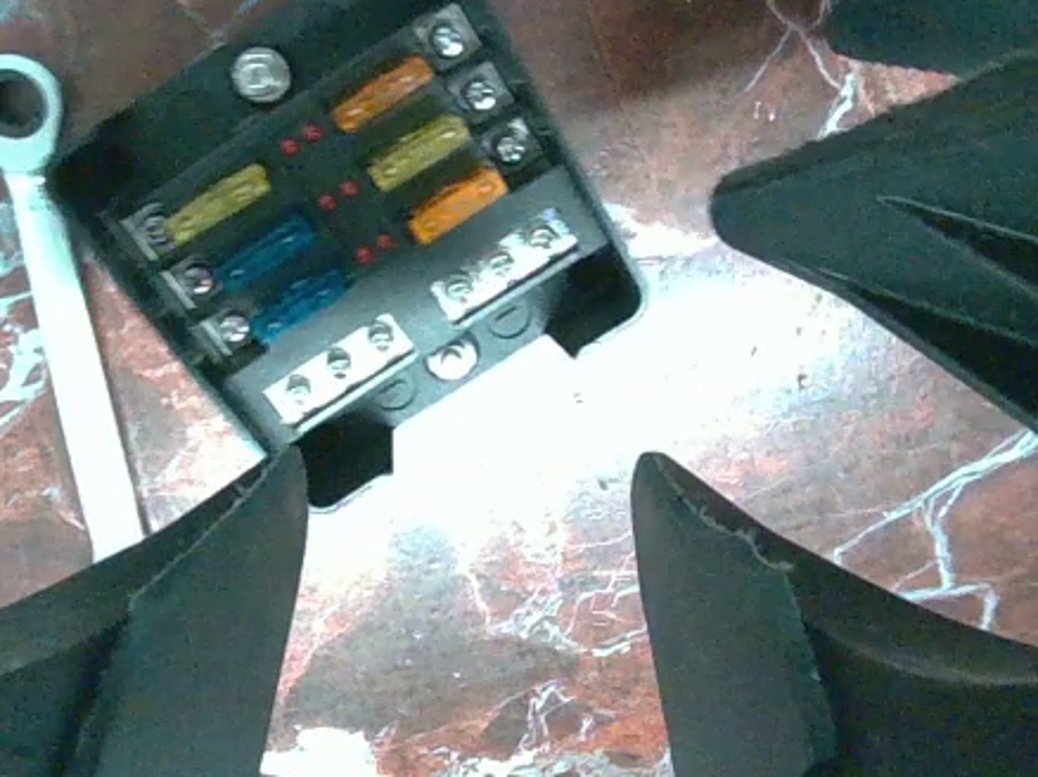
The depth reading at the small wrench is 20 cm.
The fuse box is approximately 8 cm in width.
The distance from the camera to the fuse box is 18 cm.
